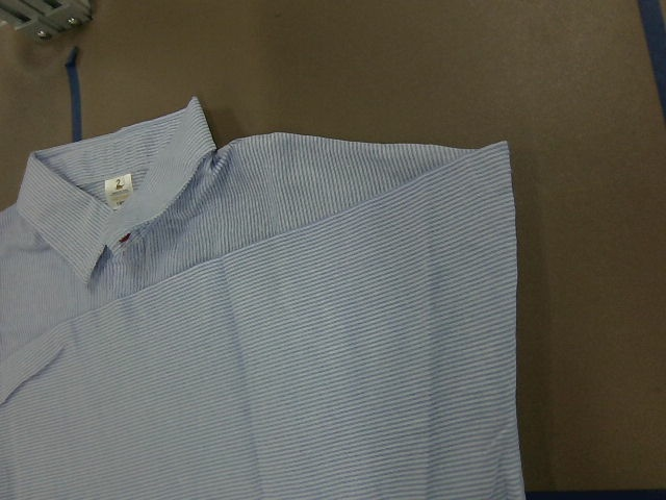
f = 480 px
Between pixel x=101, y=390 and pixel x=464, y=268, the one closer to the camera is pixel x=464, y=268.
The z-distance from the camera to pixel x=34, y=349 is 375 millimetres.
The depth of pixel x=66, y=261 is 378 millimetres.
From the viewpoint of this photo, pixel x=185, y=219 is 344 millimetres away.
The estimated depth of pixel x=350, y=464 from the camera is 281 millimetres.
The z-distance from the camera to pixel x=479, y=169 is 272 millimetres.
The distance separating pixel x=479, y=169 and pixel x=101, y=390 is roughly 302 millimetres.
